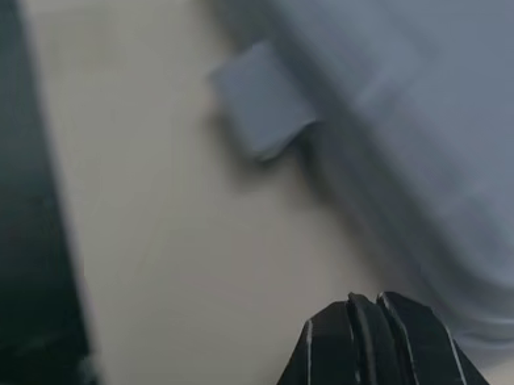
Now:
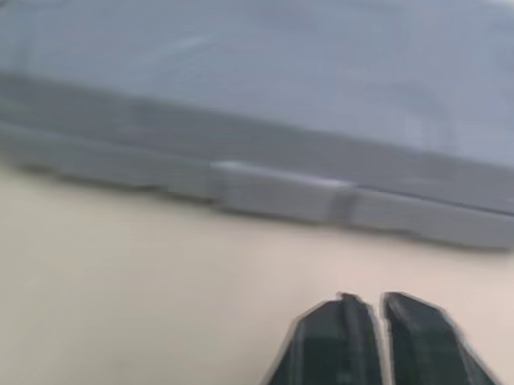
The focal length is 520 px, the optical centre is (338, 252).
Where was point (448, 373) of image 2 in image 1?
on the gripper
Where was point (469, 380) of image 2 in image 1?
on the gripper
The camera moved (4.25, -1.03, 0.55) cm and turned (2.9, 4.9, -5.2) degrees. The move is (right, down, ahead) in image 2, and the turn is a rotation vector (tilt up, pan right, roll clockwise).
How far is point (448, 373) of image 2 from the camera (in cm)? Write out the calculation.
Match in image 1: it moves with the camera, so can't triangulate
Depth by eye ≈ 6.9 cm
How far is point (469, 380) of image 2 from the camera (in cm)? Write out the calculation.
Match in image 1: it moves with the camera, so can't triangulate
Depth by eye ≈ 6.8 cm
